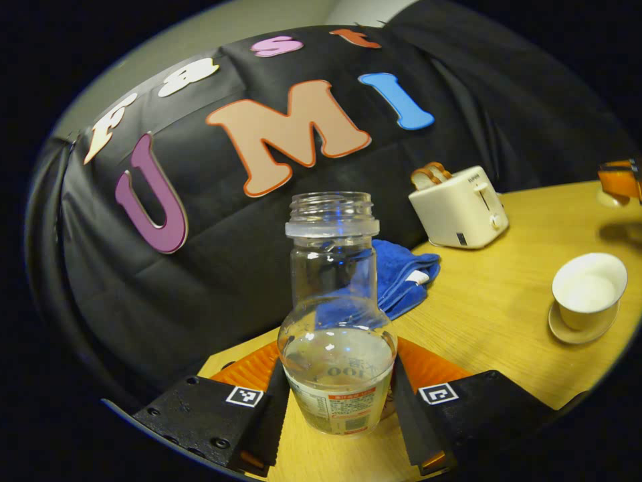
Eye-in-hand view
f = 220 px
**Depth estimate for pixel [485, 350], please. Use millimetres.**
About 140 mm

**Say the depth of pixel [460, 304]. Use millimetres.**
About 238 mm

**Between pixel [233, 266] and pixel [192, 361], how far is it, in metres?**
About 0.40 m

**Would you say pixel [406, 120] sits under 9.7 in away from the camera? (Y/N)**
N

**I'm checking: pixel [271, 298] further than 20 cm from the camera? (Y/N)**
Y

